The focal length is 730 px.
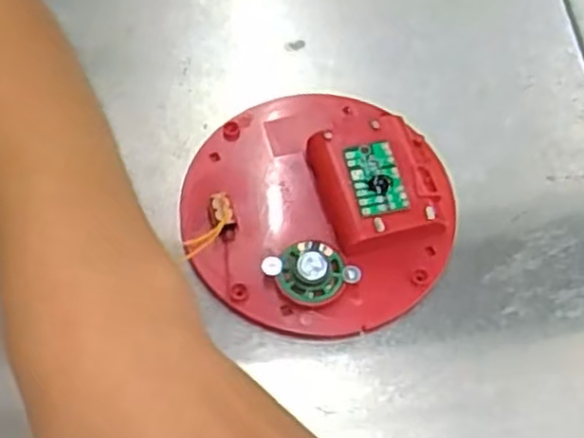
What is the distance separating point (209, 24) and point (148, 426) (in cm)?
26.0

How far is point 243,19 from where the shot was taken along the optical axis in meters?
0.394

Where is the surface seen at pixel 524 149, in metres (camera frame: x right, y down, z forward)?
(0.116, -0.035, 0.358)

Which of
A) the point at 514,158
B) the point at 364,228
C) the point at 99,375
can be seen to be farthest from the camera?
the point at 514,158

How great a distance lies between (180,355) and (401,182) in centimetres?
15.2

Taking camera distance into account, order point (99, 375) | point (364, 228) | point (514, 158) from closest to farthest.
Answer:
1. point (99, 375)
2. point (364, 228)
3. point (514, 158)

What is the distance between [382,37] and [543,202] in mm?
121

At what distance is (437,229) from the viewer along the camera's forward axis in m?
0.322

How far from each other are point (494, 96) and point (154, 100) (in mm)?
173

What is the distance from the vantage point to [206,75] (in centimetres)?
37.6

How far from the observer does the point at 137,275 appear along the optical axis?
21.9 centimetres

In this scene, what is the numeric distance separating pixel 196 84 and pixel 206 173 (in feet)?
0.184

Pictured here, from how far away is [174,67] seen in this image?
37.7cm

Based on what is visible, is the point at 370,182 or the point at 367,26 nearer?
the point at 370,182

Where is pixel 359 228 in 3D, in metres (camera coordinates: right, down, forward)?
(0.029, 0.004, 0.313)

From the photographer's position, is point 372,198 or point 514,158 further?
point 514,158

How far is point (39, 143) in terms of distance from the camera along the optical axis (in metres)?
0.241

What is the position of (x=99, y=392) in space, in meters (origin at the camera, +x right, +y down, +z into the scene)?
(-0.050, 0.045, 0.190)

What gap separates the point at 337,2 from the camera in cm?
39.6

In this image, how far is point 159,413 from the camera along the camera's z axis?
189 mm

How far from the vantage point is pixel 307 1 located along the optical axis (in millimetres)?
400

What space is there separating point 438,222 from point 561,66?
12.8cm
